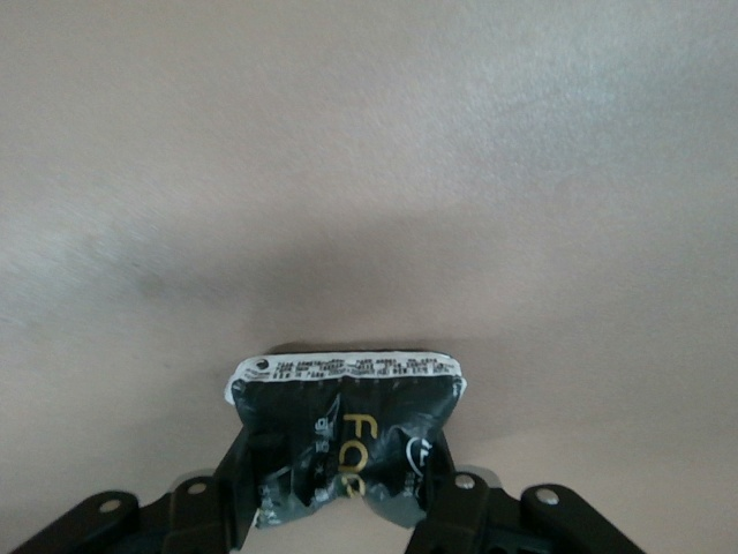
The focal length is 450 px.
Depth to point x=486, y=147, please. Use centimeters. 14.8
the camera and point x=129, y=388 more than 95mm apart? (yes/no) Yes
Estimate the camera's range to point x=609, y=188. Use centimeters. 15.0
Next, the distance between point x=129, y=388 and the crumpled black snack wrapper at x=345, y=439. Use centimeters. 8.7
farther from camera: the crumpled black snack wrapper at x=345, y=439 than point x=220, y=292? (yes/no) No
